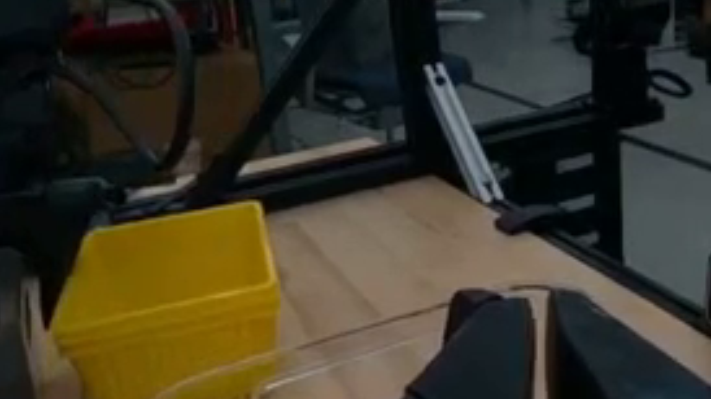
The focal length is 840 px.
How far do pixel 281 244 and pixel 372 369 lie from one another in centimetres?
23.2

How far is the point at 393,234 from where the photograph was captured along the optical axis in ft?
2.33

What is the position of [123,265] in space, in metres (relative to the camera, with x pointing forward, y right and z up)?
(0.579, -0.150, -0.043)

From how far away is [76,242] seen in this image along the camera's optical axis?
507 millimetres

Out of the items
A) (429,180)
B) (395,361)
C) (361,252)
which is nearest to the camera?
(395,361)

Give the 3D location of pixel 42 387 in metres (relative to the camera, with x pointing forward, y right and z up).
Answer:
(0.532, -0.184, -0.112)

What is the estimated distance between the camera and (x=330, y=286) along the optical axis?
0.62m

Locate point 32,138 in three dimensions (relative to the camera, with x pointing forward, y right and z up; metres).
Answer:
(0.451, -0.161, 0.031)

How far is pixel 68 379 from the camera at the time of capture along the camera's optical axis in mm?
541

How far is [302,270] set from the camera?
66.4 cm

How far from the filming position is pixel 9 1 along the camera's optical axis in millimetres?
435

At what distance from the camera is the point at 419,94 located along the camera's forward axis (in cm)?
81.4

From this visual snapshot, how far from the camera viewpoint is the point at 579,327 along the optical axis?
0.297ft

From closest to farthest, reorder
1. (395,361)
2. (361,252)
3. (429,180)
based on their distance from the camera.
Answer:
1. (395,361)
2. (361,252)
3. (429,180)

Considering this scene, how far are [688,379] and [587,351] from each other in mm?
11

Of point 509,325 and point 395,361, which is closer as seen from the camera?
point 509,325

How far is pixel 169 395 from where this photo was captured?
47.2 centimetres

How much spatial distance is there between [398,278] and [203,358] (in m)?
0.19

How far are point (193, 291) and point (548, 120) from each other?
409 millimetres

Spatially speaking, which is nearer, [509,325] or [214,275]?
[509,325]

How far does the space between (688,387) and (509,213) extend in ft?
2.12
